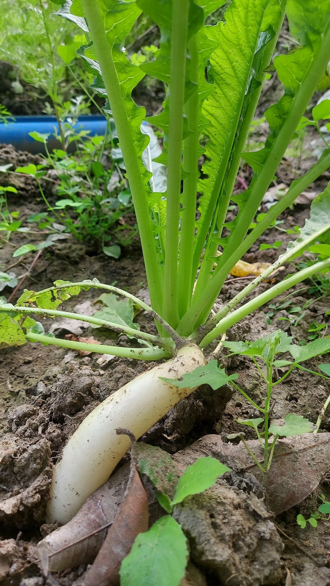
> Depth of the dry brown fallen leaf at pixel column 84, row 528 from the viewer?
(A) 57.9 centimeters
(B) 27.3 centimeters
(B)
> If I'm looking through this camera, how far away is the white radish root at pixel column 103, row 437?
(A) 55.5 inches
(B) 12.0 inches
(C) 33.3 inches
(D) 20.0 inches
(B)
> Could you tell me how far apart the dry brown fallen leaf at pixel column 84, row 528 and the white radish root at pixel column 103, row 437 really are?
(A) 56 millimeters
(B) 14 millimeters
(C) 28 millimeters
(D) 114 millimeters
(A)
